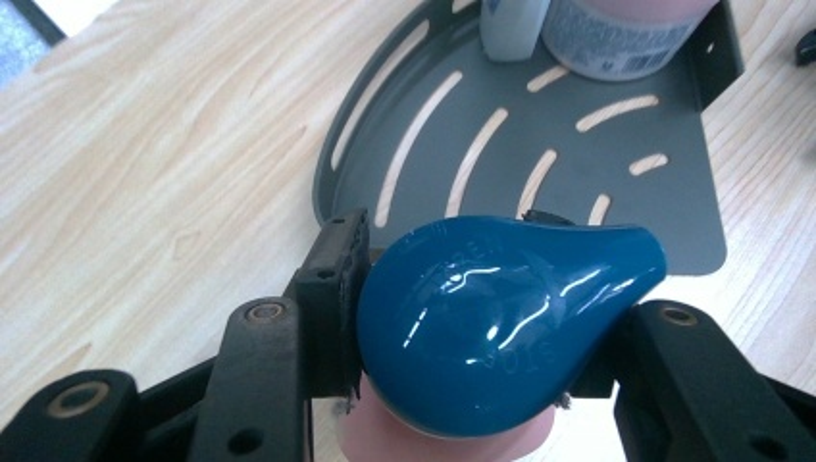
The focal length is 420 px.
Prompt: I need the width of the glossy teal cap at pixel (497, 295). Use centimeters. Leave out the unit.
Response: 4.7

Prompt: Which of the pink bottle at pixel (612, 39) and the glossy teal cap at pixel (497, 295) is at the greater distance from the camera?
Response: pink bottle

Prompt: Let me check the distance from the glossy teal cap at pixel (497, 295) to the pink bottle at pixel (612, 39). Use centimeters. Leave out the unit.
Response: 21.9

